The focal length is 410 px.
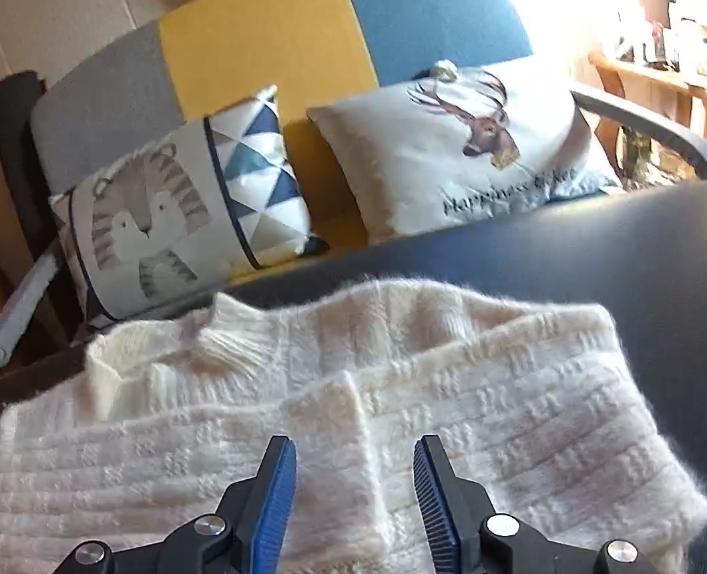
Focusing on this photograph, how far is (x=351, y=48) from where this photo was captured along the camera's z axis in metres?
0.707

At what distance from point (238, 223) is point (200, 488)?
56.7 centimetres

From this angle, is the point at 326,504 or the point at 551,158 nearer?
the point at 326,504

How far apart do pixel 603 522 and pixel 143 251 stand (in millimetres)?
751

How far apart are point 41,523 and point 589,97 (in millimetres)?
965

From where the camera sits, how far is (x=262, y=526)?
2.91 inches

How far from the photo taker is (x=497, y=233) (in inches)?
12.42

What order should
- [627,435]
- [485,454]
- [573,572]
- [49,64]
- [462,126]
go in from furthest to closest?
1. [49,64]
2. [462,126]
3. [485,454]
4. [627,435]
5. [573,572]

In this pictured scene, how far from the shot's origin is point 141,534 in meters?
0.145

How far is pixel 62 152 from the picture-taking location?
2.332 feet

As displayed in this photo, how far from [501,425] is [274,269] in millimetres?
611

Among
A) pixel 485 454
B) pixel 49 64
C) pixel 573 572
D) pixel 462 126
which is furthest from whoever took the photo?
pixel 49 64

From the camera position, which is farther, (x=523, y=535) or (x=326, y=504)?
(x=326, y=504)

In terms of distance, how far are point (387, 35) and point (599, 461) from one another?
2.666ft

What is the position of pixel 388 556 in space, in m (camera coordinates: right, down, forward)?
(0.014, 0.100, 0.129)

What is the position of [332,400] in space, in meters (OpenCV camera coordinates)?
(-0.010, 0.052, 0.184)

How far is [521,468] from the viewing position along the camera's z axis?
0.141m

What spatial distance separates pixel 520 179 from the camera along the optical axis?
0.647 m

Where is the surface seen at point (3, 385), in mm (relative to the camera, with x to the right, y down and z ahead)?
(-407, 97, 337)

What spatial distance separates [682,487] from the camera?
0.325ft

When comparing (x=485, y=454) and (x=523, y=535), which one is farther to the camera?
(x=485, y=454)

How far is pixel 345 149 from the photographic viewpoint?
686mm

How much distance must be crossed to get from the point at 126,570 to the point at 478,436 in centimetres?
14.0
